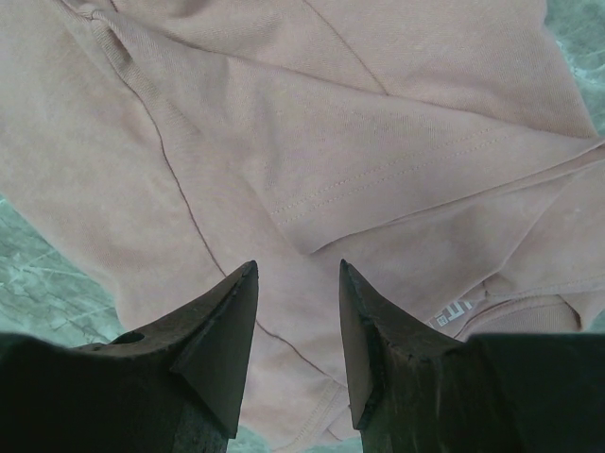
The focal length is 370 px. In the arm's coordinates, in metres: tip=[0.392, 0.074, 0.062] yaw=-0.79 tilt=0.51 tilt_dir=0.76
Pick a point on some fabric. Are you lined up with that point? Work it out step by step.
Fabric: at (412, 141)
Where the gripper would land: (299, 231)
Error right in the image ≈ 0.053 m
Error up in the image ≈ 0.045 m
Image right, in the arm's axes = (cos(yaw), sin(yaw)) = (cos(-0.79), sin(-0.79)) = (0.704, -0.710)
Image up, in the arm's axes = (-sin(yaw), cos(yaw)) = (0.710, 0.704)
Move = error right * image right + error up * image up = 0.053 * (0.704, -0.710) + 0.045 * (0.710, 0.704) = (0.069, -0.006) m
New position = tip + move = (0.392, 0.074) + (0.069, -0.006) = (0.461, 0.068) m
Length of the move = sqrt(0.069^2 + (-0.006)^2) = 0.069 m
Lined up (within 0.02 m)? 0.069 >= 0.02, so no
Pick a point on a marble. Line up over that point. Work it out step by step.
Marble: at (51, 302)
Where the gripper would land: (299, 231)
Error right in the image ≈ -0.145 m
Error up in the image ≈ -0.048 m
Image right, in the arm's axes = (cos(yaw), sin(yaw)) = (cos(-0.79), sin(-0.79)) = (0.704, -0.710)
Image up, in the arm's axes = (-sin(yaw), cos(yaw)) = (0.710, 0.704)
Move = error right * image right + error up * image up = -0.145 * (0.704, -0.710) + (-0.048) * (0.710, 0.704) = (-0.136, 0.069) m
New position = tip + move = (0.392, 0.074) + (-0.136, 0.069) = (0.256, 0.143) m
Length of the move = sqrt((-0.136)^2 + 0.069^2) = 0.153 m
Already lined up (within 0.02 m)? 0.153 >= 0.02, so no
